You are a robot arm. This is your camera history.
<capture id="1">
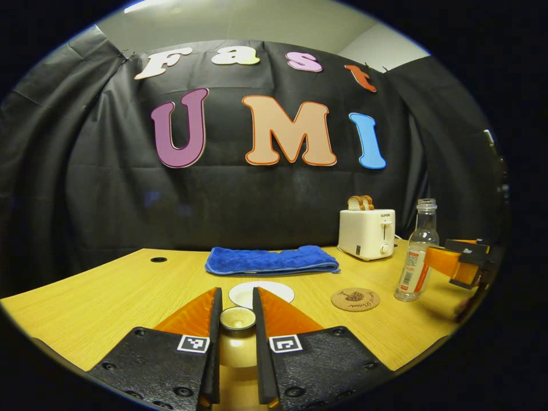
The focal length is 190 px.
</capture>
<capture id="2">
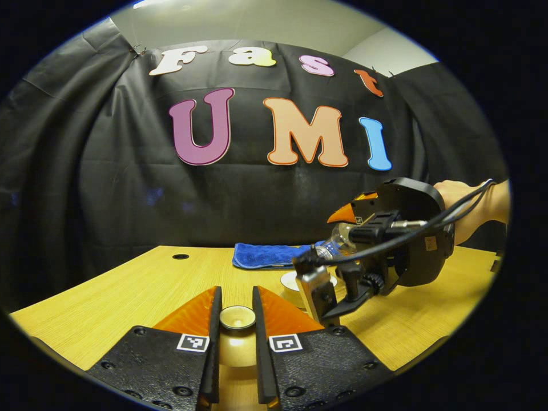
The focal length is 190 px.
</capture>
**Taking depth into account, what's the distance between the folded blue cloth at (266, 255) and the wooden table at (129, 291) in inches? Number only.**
13.2

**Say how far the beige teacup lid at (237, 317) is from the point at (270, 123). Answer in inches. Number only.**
26.8

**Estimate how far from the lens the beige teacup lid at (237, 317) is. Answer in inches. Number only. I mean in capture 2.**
3.9

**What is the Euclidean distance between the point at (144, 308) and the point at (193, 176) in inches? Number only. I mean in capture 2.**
20.8

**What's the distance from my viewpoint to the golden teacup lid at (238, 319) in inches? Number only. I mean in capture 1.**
4.0

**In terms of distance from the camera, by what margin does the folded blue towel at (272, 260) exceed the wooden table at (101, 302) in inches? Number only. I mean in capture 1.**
10.3

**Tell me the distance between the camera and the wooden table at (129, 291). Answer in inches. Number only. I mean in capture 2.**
8.6

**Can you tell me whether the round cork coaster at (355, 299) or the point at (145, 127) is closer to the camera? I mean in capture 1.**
round cork coaster at (355, 299)

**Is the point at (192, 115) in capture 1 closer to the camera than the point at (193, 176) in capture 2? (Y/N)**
Y

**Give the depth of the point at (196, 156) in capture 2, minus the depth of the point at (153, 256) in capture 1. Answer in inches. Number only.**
3.7

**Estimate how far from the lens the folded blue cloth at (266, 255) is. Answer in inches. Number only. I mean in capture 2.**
17.7

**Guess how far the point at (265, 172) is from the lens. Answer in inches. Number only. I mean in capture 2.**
25.1

